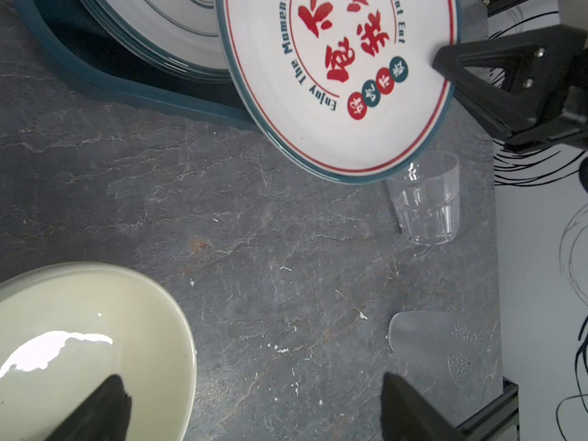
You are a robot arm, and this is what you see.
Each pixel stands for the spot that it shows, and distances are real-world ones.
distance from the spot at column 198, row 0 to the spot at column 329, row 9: 10.3 cm
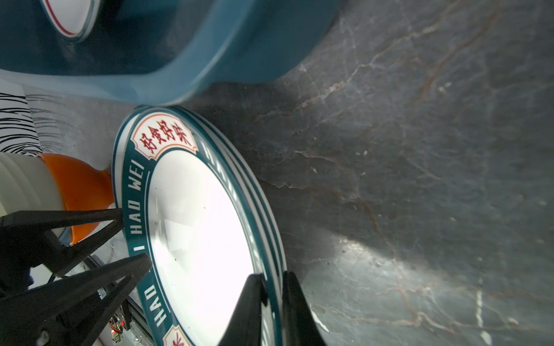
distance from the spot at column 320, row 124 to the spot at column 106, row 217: 21.5 cm
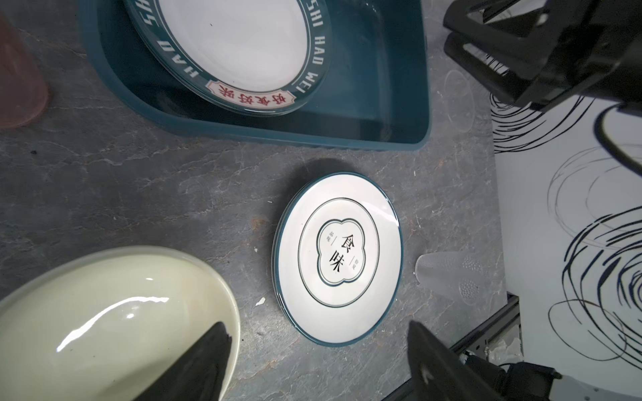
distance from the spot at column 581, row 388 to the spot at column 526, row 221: 37.4 cm
